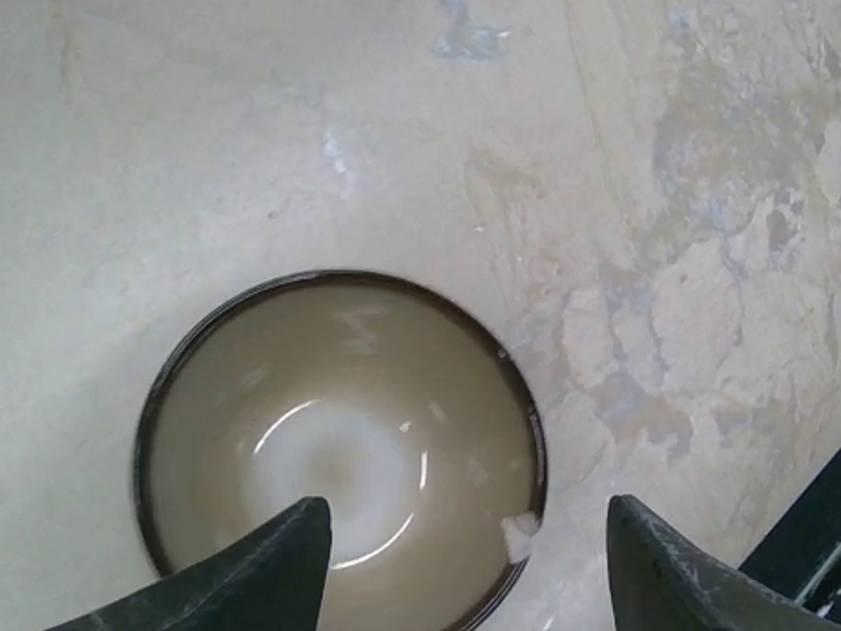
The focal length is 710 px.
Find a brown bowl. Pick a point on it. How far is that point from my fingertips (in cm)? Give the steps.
Where the fingertips would meet: at (468, 512), depth ≈ 14.8 cm
Brown bowl: at (349, 387), depth ≈ 25.2 cm
Ahead = object depth - fingertip depth = 25.2 - 14.8 = 10.4 cm
Right of the fingertips ≈ -4.8 cm
Down from the fingertips ≈ -2.7 cm
Total distance = sqrt(ahead^2 + right^2 + down^2) = sqrt(10.4^2 + (-4.8)^2 + (-2.7)^2) = 11.8 cm
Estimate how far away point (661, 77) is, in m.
0.34
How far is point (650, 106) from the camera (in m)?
0.33
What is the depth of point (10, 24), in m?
0.24
